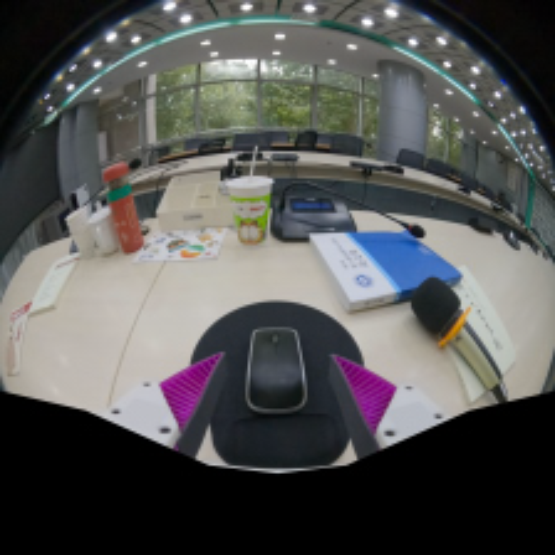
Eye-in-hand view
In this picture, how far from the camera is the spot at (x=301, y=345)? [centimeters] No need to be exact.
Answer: 26 cm.
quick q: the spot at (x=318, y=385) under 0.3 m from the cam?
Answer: Yes.
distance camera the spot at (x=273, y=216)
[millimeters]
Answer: 503 mm.
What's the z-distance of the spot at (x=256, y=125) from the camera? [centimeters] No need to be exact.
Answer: 417 cm.
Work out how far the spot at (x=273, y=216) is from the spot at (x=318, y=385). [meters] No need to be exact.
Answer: 0.39 m.
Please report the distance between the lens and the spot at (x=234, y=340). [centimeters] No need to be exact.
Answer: 27 cm.
